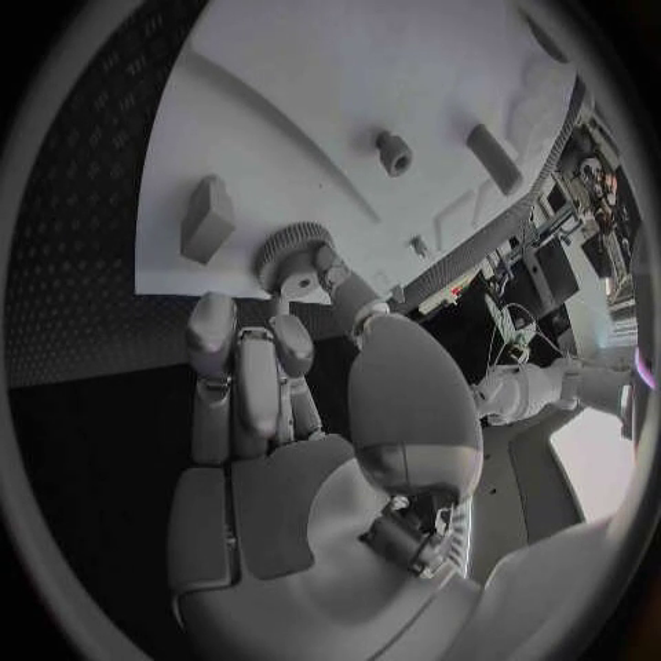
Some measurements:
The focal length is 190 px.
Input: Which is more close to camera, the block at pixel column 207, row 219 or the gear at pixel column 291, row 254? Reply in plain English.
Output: Between the block at pixel column 207, row 219 and the gear at pixel column 291, row 254, the one more in the foreground is the block.
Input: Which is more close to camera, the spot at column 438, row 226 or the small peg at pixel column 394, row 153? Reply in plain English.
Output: Between the spot at column 438, row 226 and the small peg at pixel column 394, row 153, the one more in the foreground is the small peg at pixel column 394, row 153.
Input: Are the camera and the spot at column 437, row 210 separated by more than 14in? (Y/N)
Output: N.
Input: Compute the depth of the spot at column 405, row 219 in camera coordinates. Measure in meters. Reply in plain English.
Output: The estimated depth of the spot at column 405, row 219 from the camera is 0.150m.
